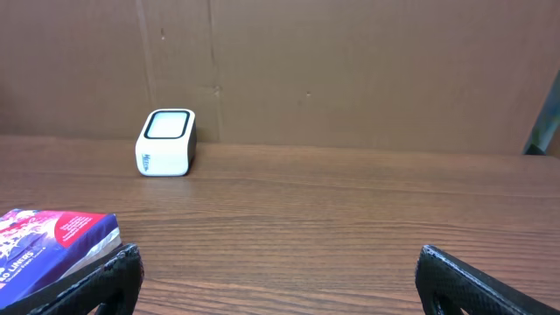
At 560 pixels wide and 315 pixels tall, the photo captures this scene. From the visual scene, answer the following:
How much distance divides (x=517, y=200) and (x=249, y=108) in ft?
1.654

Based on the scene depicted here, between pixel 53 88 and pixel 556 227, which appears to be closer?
pixel 556 227

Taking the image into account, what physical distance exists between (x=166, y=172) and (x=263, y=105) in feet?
0.786

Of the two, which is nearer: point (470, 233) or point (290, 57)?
point (470, 233)

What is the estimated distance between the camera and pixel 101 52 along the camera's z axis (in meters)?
0.580

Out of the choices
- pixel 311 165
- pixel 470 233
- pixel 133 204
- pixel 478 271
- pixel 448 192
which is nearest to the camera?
pixel 478 271

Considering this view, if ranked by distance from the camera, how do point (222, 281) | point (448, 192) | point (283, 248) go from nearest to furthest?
point (222, 281) < point (283, 248) < point (448, 192)

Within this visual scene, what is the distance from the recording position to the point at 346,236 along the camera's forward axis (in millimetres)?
370

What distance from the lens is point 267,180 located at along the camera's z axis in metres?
0.499

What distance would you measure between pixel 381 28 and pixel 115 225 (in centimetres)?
53.4

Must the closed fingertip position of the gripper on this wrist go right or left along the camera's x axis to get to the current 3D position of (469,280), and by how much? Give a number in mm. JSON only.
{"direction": "right", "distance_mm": 48}

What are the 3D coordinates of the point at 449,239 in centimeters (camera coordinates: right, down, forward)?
(22.5, 10.8, 36.8)

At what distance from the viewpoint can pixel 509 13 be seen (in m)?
0.499

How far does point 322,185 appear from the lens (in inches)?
19.16

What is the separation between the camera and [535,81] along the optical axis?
54.6 centimetres

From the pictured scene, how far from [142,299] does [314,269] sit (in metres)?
0.181

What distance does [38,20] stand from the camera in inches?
22.18

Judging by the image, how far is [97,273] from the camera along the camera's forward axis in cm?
7.3

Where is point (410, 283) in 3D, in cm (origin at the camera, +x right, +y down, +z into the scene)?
(14.4, 13.8, 30.4)

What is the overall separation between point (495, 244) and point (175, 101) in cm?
60.8

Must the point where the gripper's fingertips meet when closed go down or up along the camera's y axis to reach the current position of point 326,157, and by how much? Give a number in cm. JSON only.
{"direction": "up", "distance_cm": 3.2}

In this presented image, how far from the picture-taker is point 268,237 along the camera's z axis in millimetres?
367

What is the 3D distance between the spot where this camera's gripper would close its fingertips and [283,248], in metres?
0.266

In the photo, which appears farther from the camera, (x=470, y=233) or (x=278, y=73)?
(x=278, y=73)

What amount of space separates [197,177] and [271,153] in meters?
0.167

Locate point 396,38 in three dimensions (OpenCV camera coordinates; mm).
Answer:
(224, -221, 530)

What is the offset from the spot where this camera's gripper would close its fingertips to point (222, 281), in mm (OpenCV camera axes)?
(-59, 99, 208)
